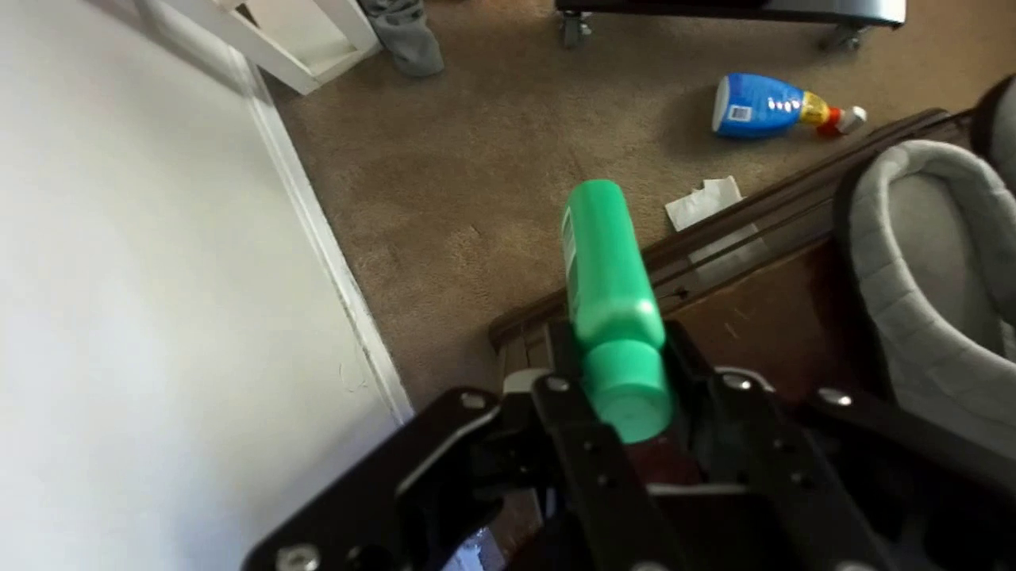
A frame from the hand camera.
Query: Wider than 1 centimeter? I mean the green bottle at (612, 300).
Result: Yes
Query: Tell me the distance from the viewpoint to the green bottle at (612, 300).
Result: 15.6 centimeters
